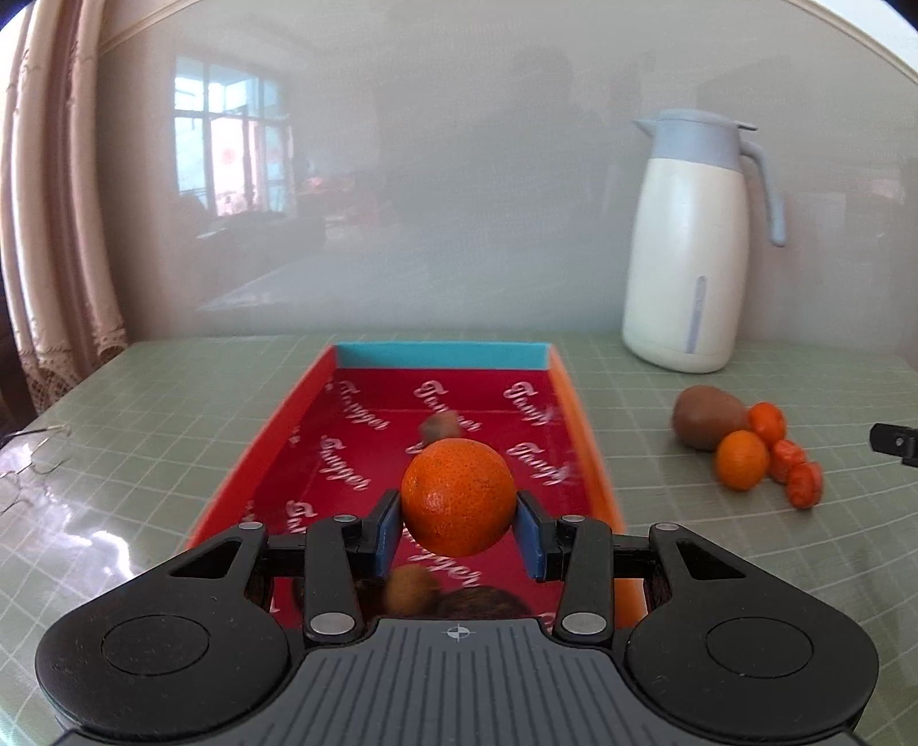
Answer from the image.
<question>Which is more close to camera, the red tray at (580, 419) or the speckled orange at (458, 497)?</question>
<answer>The speckled orange</answer>
<question>What's the speckled orange at (458, 497)'s width?</question>
<answer>Roughly 3.5 cm</answer>
